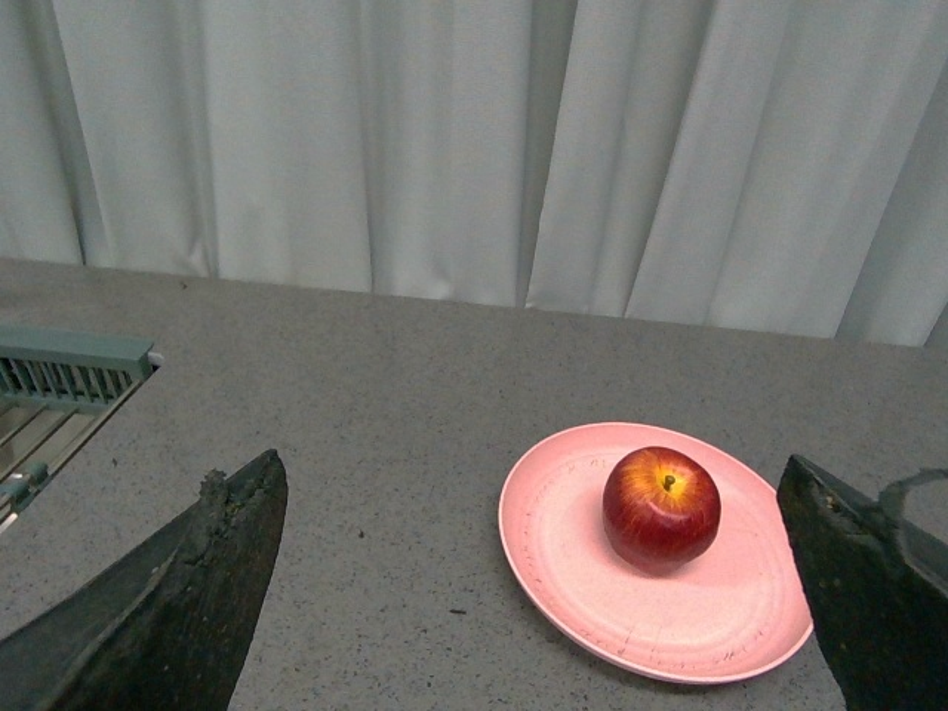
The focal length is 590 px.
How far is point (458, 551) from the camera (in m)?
0.431
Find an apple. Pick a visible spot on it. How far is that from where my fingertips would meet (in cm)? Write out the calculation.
Where the fingertips would meet: pixel (533, 471), depth: about 10.2 cm
Apple: pixel (662, 508), depth: about 38.2 cm
Forward = object depth - fingertip depth = 38.2 - 10.2 = 28.0 cm
Right of the fingertips: about 11.2 cm
Down from the fingertips: about 7.5 cm
Total distance = sqrt(forward^2 + right^2 + down^2) = sqrt(28.0^2 + 11.2^2 + 7.5^2) = 31.1 cm
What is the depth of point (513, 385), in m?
0.610
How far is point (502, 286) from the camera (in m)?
0.741
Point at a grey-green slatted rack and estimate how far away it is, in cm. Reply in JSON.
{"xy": [59, 378], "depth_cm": 65.2}
